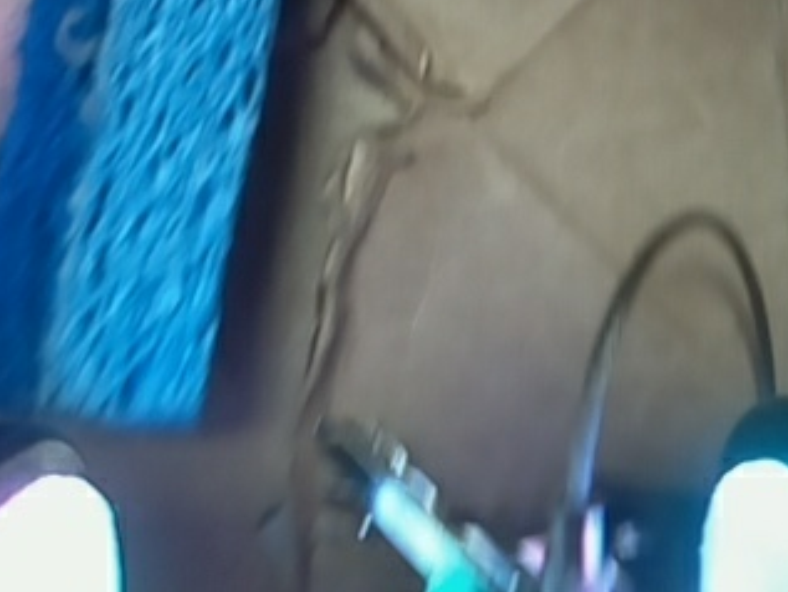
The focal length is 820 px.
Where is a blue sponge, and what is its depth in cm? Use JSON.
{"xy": [108, 222], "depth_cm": 7.0}
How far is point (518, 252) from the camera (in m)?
0.100
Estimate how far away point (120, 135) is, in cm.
7.0
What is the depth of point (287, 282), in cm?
9.7
